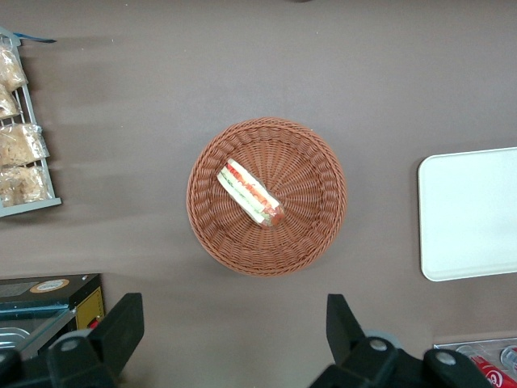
Grasp planning: width of the basket at (315, 234)? (in centimeters) A rough figure will do.

Around 29 cm, I'd say.

Not the pixel distance, the real one: how far is the tray at (472, 215) from the basket at (315, 234)? (in centimeters) A rough figure will do.

My estimate is 34 cm.

I need the width of the sandwich at (251, 193). (in centimeters) A rough figure will do.

Maybe 5 cm.

